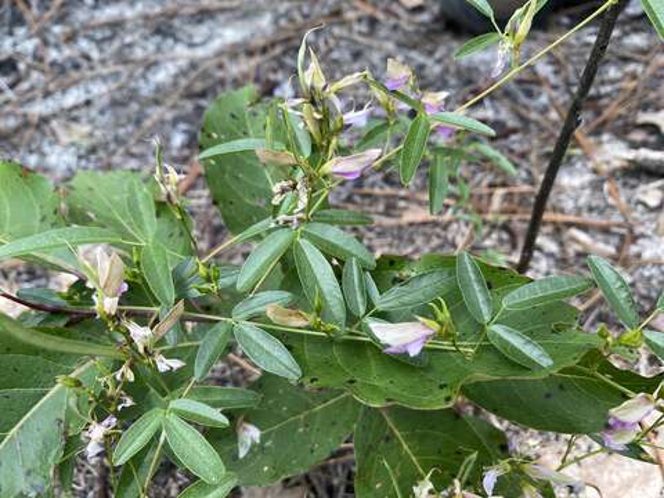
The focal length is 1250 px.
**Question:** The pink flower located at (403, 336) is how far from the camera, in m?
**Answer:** Depth: 0.270 m.

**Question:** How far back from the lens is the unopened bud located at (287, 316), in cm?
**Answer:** About 28.0 cm from the camera.

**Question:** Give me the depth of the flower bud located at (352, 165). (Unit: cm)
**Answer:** The camera is 27.9 cm from the flower bud located at (352, 165).

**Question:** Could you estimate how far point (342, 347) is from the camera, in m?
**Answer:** 0.297 m, roughly.

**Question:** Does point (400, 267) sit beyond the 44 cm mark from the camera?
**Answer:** No

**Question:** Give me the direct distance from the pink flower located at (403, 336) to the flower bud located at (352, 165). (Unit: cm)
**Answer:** I get 4.0 cm.

